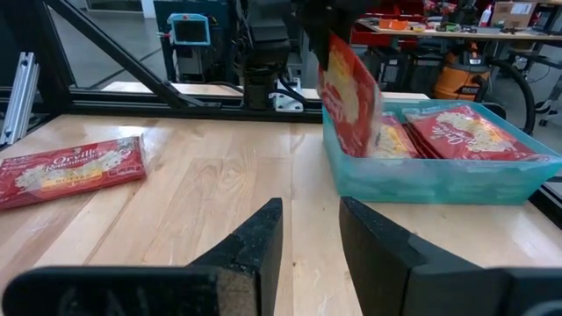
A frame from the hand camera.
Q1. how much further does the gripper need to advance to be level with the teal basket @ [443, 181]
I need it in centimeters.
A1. Around 19.4cm forward.

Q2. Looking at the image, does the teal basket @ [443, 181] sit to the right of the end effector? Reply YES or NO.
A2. YES

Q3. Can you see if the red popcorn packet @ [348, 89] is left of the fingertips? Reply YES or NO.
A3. NO

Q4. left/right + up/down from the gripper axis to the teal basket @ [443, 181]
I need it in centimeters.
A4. Go 17.1cm right and 7.9cm down.

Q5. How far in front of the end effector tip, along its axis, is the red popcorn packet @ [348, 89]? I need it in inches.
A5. Close to 9.1in.

